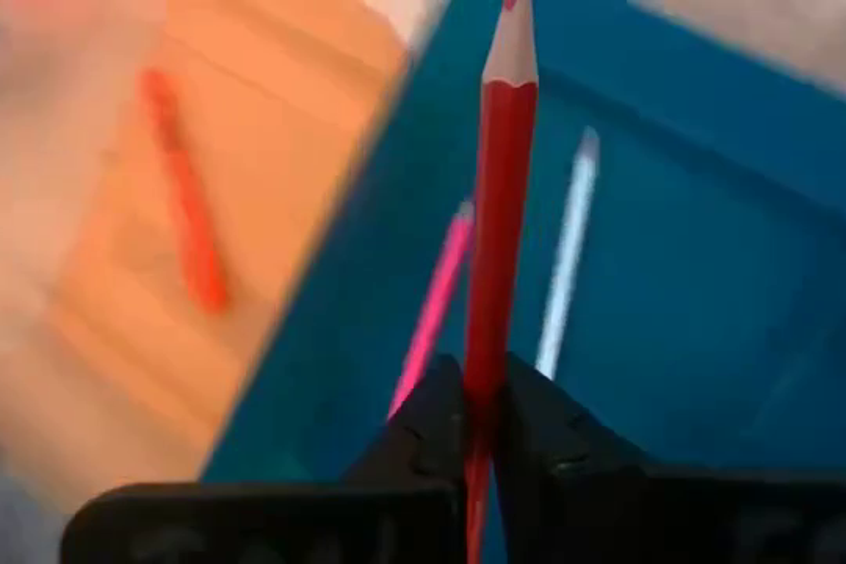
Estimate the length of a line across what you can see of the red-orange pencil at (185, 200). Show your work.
Actual size ≈ 13.5 cm
Edges: (154, 69), (212, 310)
Apparent size = √((212 - 154)² + (310 - 69)²) = 248 px
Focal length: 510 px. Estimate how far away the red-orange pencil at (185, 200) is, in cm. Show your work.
Distance from the camera = focal length · actual size / apparent size = 510 · 13.5 / 248 = 27.8 cm
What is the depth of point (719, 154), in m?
0.199
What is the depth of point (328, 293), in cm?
25.5
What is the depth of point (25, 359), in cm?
32.1
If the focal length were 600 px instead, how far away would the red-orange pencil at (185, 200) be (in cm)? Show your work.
Distance from the camera = focal length · actual size / apparent size = 600 · 13.5 / 248 = 32.7 cm
